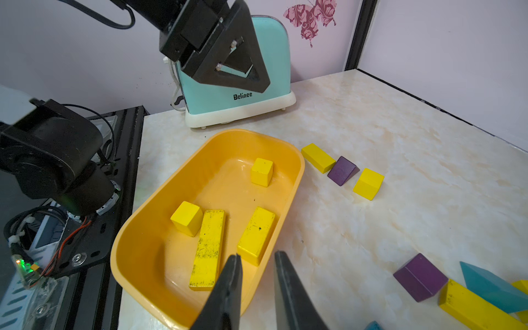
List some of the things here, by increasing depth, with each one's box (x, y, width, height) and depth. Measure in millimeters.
purple block: [394, 253, 54, 49]; 194 mm
yellow block: [189, 210, 36, 81]; 216 mm
yellow block: [237, 207, 39, 59]; 221 mm
yellow plastic bin: [111, 129, 194, 200]; 235 mm
yellow block: [170, 201, 33, 36]; 247 mm
yellow block: [353, 168, 31, 32]; 281 mm
yellow block: [251, 158, 22, 29]; 297 mm
purple block: [328, 156, 32, 30]; 313 mm
yellow block: [301, 143, 35, 31]; 337 mm

